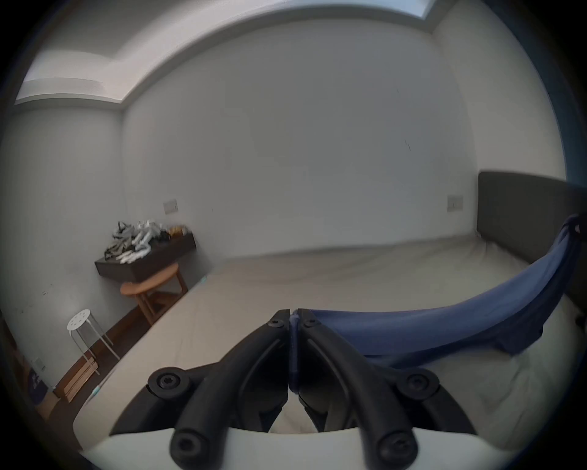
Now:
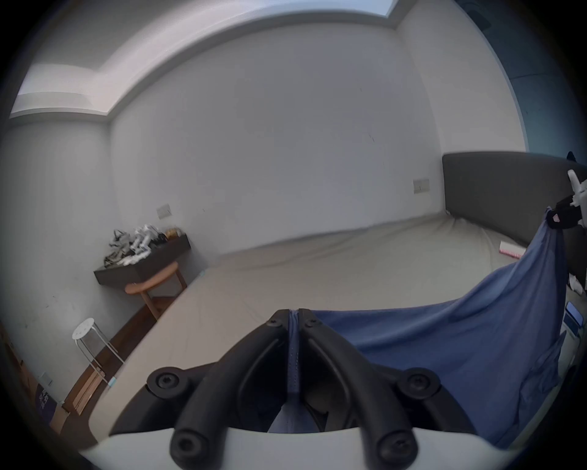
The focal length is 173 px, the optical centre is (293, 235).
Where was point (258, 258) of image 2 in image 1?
[267, 270]
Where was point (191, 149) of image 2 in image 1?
[203, 141]
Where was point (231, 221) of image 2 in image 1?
[241, 225]
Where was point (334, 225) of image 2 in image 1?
[357, 239]
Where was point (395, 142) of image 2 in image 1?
[431, 150]
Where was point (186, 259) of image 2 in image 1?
[190, 259]
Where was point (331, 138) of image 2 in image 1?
[362, 139]
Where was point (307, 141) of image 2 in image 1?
[334, 140]
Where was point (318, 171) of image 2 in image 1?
[345, 176]
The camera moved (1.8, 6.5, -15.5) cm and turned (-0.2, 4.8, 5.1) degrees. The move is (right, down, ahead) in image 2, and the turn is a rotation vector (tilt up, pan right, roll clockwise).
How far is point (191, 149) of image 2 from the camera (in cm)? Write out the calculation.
Match in image 1: (203, 141)
Lens distortion: too large to triangulate
Depth by eye: about 110.4 cm
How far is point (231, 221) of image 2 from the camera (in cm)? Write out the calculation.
Match in image 1: (241, 225)
Lens distortion: small
With the camera's turn undone = (241, 225) rotated by (0.2, -4.8, -5.1) degrees = (224, 230)
Disparity in y = 230 - 221 = 9 px, too small to triangulate
Depth by eye: about 127.8 cm
